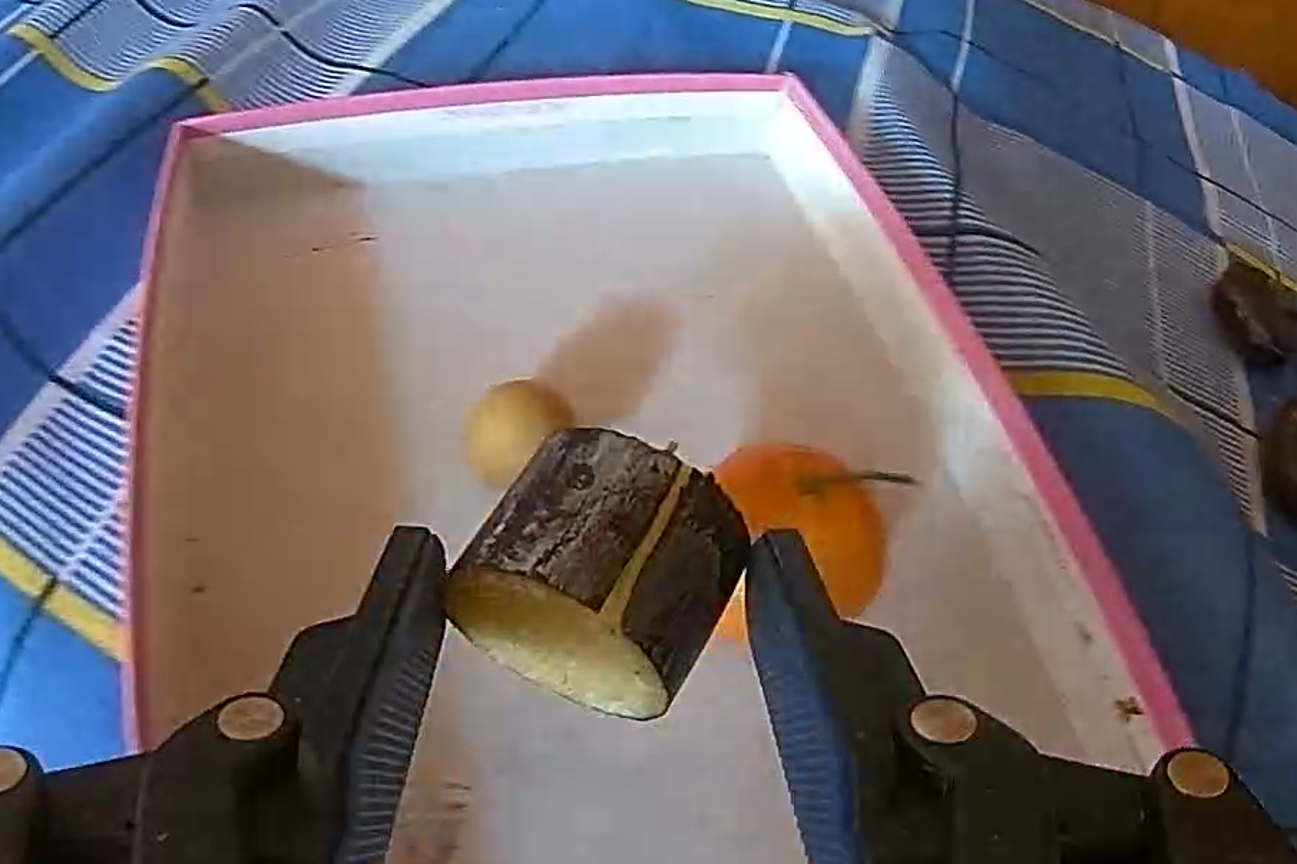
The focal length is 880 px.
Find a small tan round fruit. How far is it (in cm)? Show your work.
Position in the image: (515, 416)
Endpoints: (469, 463), (551, 387)
Apparent size = sqrt((551 - 469)^2 + (463 - 387)^2) = 112 px
True size ≈ 2.4 cm
Distance = focal length * true size / apparent size = 880 * 2.4 / 112 = 18.9 cm
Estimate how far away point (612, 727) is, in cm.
15.9
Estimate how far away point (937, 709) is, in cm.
7.5
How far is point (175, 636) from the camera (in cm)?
15.2
